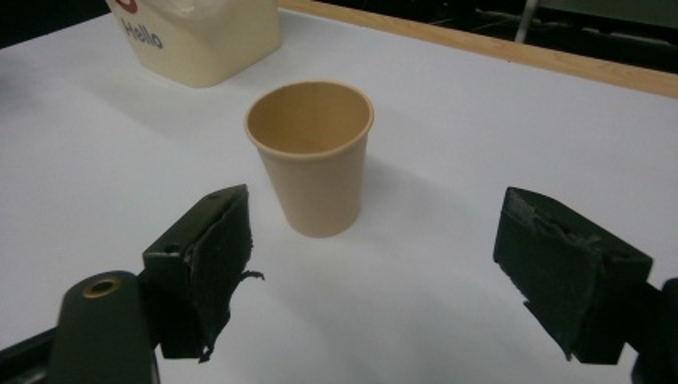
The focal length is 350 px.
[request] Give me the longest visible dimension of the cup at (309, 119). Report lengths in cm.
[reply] 9.6 centimeters.
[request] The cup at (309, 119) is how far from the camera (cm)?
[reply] 23.6 centimeters.
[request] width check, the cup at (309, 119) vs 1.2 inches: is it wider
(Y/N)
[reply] Y.
